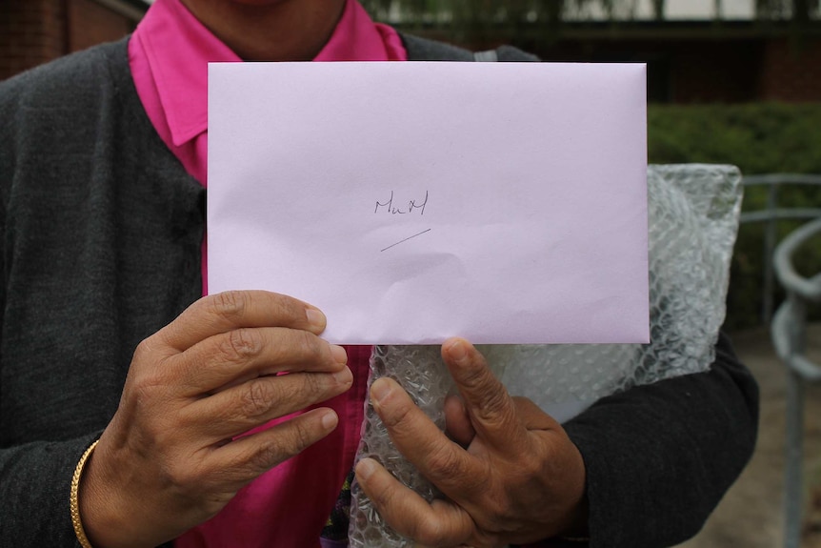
(1) Estimate how far the spot at pixel (386, 207) lies from the spot at pixel (494, 198) in the physical scene.
A: 5.1 cm
B: 19.3 cm
C: 37.3 cm
D: 10.0 cm
Solution: A
(2) How far off is the pink envelope near (436, 199) from whoever took this picture?
A: 55.5 cm
B: 104.5 cm
Solution: A
(3) What distance is there between the pink envelope near (436, 199) and the spot at pixel (8, 161)?
A: 24.8 cm
B: 35.0 cm
Solution: A
